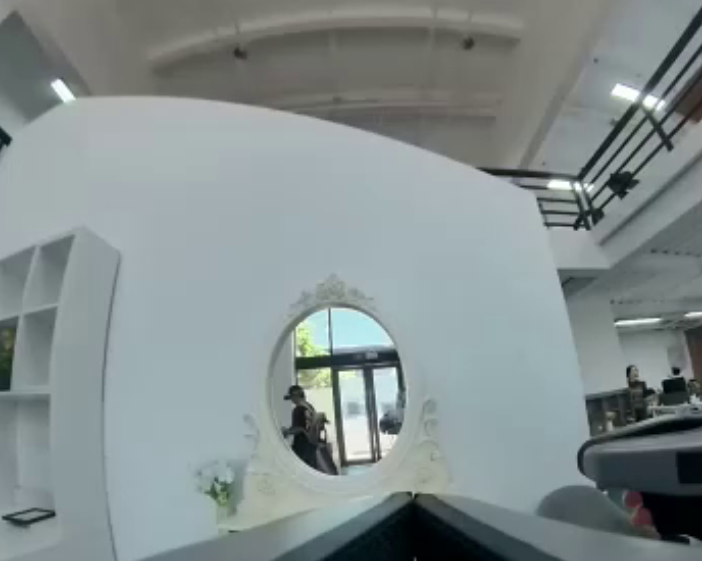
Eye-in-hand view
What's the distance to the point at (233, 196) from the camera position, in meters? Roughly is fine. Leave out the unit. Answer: 1.3
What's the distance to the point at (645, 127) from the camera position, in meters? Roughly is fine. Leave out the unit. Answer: 2.2
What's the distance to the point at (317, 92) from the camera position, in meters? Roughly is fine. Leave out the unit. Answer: 4.7
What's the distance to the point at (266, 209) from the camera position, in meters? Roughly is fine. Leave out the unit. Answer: 1.3
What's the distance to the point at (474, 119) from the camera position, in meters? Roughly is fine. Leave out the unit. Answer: 4.9
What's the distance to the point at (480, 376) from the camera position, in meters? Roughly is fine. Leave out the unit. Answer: 0.9
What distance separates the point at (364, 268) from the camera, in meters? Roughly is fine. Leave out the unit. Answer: 1.1
